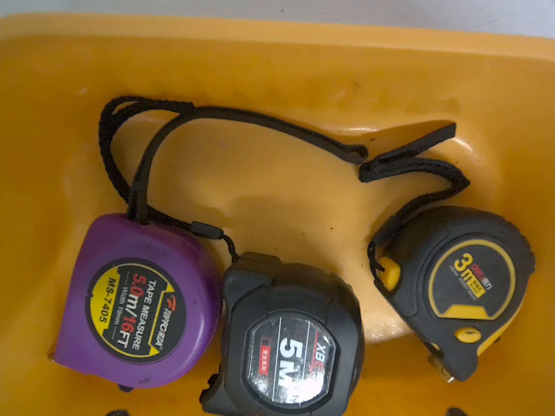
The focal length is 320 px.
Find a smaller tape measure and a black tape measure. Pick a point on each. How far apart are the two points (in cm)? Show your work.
Smaller tape measure: at (293, 341), depth ≈ 13.6 cm
Black tape measure: at (455, 260), depth ≈ 13.9 cm
Gap across the image ≈ 7.7 cm
Depth gap = 13.9 - 13.6 = 0.3 cm
Straight-line distance = √(gap across the image² + depth gap²) = √(7.7² + 0.3²) = 7.7 cm
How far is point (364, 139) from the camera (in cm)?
16.2
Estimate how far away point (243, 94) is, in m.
0.138
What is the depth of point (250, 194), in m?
0.165
